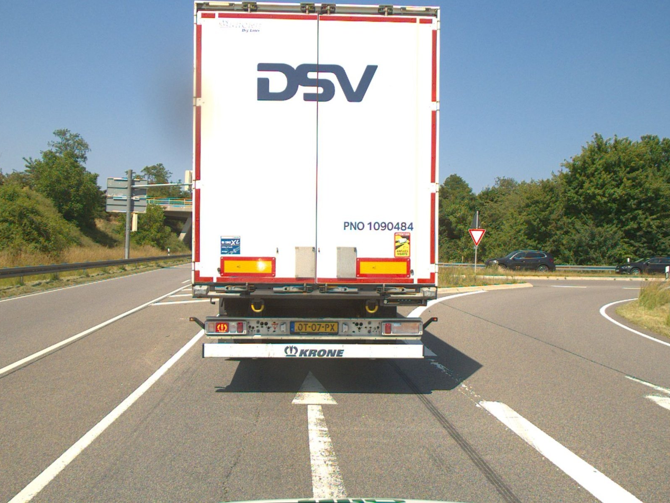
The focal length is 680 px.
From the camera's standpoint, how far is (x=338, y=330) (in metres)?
7.28

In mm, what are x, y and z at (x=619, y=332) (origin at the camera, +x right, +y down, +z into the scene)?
(5895, 1602, 14225)

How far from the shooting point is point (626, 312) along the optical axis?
19.0 meters

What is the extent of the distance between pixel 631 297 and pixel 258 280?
22.9 m

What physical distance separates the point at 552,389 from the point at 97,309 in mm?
12134

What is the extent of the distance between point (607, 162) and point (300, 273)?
163ft

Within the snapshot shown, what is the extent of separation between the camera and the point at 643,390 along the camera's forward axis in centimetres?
780

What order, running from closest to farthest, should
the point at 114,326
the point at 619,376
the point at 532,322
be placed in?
the point at 619,376 → the point at 114,326 → the point at 532,322

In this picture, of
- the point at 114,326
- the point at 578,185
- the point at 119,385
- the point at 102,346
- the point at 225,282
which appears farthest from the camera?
the point at 578,185

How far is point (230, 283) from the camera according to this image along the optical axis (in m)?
6.93

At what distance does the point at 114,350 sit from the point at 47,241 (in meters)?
27.3

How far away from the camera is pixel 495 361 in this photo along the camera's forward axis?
31.7 feet

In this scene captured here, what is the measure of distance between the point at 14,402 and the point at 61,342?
416 cm

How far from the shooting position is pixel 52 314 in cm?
1501

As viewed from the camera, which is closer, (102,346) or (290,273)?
(290,273)

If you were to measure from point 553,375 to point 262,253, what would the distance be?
407 cm

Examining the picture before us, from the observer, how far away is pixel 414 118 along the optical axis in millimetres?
7446

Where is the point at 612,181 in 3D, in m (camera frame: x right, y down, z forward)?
(21.22, -5.09, 52.35)

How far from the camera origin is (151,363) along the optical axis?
29.5ft

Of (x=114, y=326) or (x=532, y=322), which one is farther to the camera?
(x=532, y=322)

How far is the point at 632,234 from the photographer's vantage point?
5316cm

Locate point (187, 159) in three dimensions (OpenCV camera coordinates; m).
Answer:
(-1.52, -0.90, 6.94)
